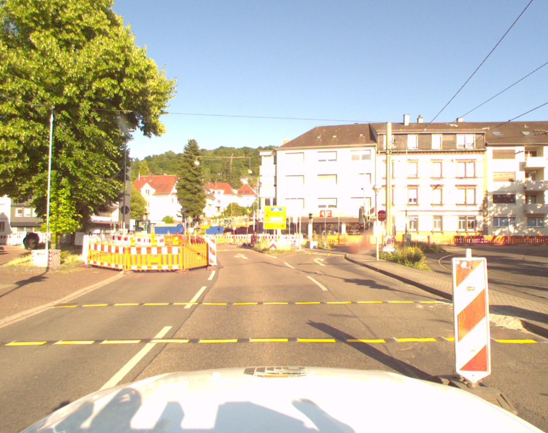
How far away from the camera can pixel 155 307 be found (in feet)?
24.7

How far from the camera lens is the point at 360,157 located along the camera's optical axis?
47483 millimetres

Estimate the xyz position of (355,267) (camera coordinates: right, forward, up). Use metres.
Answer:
(3.49, 15.97, -2.15)

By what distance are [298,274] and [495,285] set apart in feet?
20.0

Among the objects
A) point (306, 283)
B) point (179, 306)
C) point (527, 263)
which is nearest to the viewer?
point (179, 306)

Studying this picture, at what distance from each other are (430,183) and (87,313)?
45775mm

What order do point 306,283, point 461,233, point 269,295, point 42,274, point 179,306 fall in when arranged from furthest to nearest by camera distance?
point 461,233
point 42,274
point 306,283
point 269,295
point 179,306

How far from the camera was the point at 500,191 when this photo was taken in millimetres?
45836

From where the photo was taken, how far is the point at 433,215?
46129mm

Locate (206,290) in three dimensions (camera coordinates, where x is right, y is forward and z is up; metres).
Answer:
(-1.74, 9.52, -1.89)

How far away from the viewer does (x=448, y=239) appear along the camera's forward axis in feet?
131

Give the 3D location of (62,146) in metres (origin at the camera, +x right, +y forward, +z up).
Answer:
(-8.73, 15.35, 2.82)

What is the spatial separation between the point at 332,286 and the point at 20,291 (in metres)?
8.26

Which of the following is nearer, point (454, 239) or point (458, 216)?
point (454, 239)

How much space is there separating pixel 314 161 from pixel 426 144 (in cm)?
1383

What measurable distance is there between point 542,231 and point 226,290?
48799 mm

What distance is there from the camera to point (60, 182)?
52.0 ft

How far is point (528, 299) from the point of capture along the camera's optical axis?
8.68 meters

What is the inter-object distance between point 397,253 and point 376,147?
30.5 m

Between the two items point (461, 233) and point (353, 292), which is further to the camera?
point (461, 233)

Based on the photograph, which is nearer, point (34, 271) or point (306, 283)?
point (306, 283)

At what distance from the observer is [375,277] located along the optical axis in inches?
486

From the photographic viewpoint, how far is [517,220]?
4558cm
